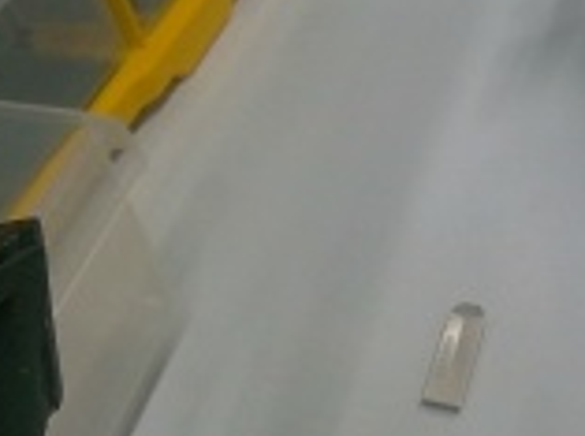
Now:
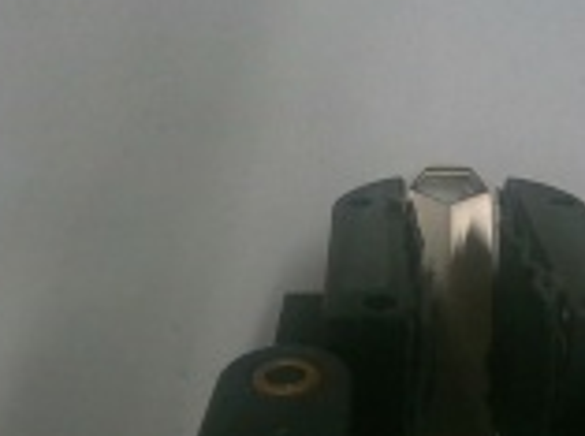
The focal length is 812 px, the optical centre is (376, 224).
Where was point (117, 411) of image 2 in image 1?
[321, 392]
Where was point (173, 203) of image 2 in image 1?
[348, 316]
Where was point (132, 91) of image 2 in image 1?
[334, 273]
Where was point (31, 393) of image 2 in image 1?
[288, 385]
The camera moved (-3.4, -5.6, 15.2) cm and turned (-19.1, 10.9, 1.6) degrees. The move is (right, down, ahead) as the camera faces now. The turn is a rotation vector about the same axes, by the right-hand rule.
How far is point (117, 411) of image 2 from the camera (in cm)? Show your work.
Same point in image 1: (321, 392)
Lens distortion: small
Without the rotation = (321, 392) rotated by (19.1, -10.9, -1.6) degrees = (163, 122)
Disparity in y = 122 − 411 = -289 px
Pixels from centre = 122 − 224 = -102 px
Depth = (focal length × move down − pixels from centre × move ahead) / disparity = (812 × (-5.6) − (-102) × 15.2) / (-289) = (-4547.2 − (-1550.4)) / (-289) = -2996.8 / (-289) = 10.4 cm
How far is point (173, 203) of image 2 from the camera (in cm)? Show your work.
Same point in image 1: (348, 316)
Lens distortion: small
Without the rotation = (348, 316) rotated by (19.1, -10.9, -1.6) degrees = (186, 43)
Disparity in y = 43 − 203 = -160 px
Pixels from centre = 43 − 224 = -181 px
Depth = (focal length × move down − pixels from centre × move ahead) / disparity = (812 × (-5.6) − (-181) × 15.2) / (-160) = (-4547.2 − (-2751.2)) / (-160) = -1796 / (-160) = 11.2 cm
